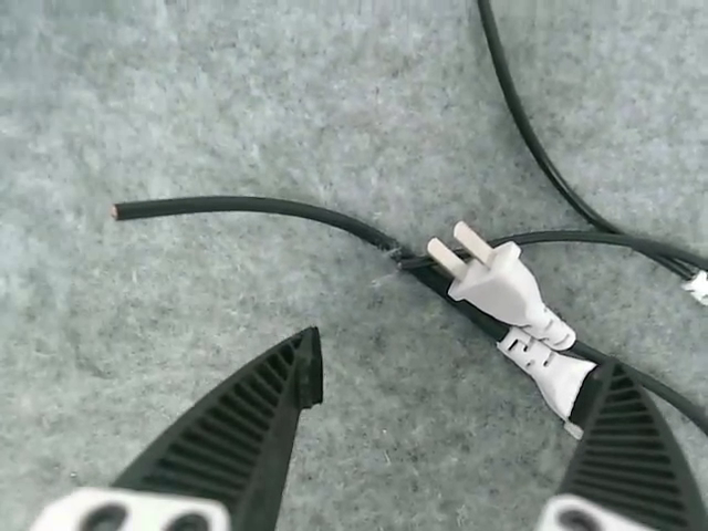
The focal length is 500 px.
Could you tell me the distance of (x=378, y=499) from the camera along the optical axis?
155mm

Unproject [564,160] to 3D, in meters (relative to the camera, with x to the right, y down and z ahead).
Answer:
(0.069, -0.036, 0.172)

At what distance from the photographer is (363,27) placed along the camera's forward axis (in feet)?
0.55

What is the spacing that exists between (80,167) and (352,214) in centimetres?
8.4

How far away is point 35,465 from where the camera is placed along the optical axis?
0.474 ft

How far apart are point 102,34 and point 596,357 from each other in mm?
188

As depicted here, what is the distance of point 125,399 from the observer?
149 mm

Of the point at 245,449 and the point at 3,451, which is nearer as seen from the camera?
the point at 245,449

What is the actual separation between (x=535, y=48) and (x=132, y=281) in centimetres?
15.4

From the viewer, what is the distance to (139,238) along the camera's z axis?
0.502 ft

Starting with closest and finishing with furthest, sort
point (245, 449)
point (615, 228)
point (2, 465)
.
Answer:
1. point (245, 449)
2. point (2, 465)
3. point (615, 228)

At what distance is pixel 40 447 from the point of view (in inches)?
5.71

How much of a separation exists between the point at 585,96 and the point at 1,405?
21.0cm

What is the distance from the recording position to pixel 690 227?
0.17 meters

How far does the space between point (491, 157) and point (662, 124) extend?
0.211 ft

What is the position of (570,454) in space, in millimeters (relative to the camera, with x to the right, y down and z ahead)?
(67, 61, 163)

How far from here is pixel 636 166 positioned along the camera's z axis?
174 millimetres

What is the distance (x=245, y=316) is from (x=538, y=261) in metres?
0.10

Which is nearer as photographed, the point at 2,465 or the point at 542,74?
the point at 2,465

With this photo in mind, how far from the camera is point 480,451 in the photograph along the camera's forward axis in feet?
0.52

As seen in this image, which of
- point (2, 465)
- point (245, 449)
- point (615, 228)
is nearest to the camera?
point (245, 449)

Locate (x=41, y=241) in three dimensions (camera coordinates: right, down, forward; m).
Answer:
(-0.096, -0.007, 0.149)
